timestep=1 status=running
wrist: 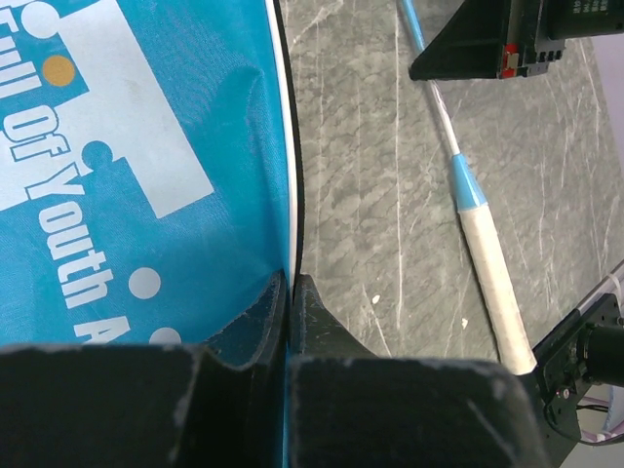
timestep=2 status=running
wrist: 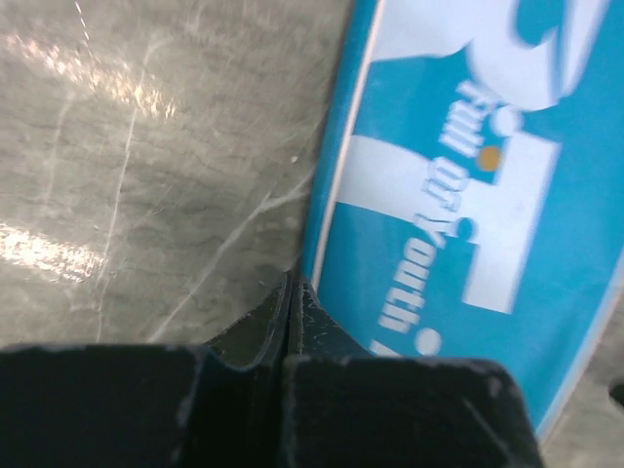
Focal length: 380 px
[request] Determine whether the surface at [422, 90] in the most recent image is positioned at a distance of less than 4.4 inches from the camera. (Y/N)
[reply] N
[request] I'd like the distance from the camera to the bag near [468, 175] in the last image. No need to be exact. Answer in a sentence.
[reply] The depth of the bag near [468, 175] in the last image is 7 inches.
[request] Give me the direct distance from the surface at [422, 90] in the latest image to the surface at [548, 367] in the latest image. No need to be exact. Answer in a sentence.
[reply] Taking depth into account, the surface at [422, 90] in the latest image and the surface at [548, 367] in the latest image are 6 inches apart.
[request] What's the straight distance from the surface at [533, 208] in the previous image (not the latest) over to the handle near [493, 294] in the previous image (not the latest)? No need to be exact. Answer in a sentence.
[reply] The estimated distance from the handle near [493, 294] in the previous image (not the latest) to the surface at [533, 208] in the previous image (not the latest) is 5 inches.
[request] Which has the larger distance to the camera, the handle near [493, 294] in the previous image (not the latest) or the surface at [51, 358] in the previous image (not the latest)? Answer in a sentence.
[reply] Of the handle near [493, 294] in the previous image (not the latest) and the surface at [51, 358] in the previous image (not the latest), the one sitting further away is the handle near [493, 294] in the previous image (not the latest).
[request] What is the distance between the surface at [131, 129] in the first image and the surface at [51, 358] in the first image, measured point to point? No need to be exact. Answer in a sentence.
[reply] The direct distance between the surface at [131, 129] in the first image and the surface at [51, 358] in the first image works out to 5 inches.
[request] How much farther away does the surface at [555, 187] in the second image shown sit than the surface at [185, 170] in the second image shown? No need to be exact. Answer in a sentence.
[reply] From the camera, the surface at [555, 187] in the second image shown is more distant than the surface at [185, 170] in the second image shown by 1 inch.
